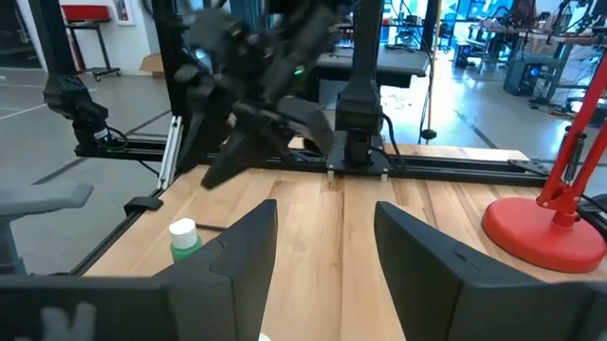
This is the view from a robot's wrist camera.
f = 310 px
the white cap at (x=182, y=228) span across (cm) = 2.5
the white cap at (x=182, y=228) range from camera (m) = 0.329
